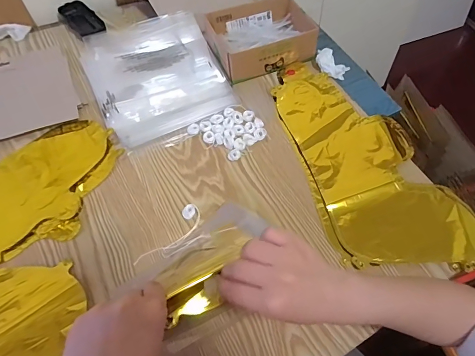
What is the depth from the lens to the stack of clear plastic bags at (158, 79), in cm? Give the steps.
Edge pixels: (94, 97), (210, 50)
Actual span across the view ≈ 22.7 cm
Apparent span = √((210 - 94)² + (97 - 50)²) = 125 px
Focal length ≈ 350 px
Depth = focal length · actual span / apparent span = 350 · 22.7 / 125 = 63.6 cm
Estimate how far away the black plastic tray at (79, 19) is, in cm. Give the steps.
Edge pixels: (65, 3), (97, 33)
Actual span across the view ≈ 8.7 cm
Apparent span = √((97 - 65)² + (33 - 3)²) = 44 px
Depth = focal length · actual span / apparent span = 350 · 8.7 / 44 = 69.2 cm
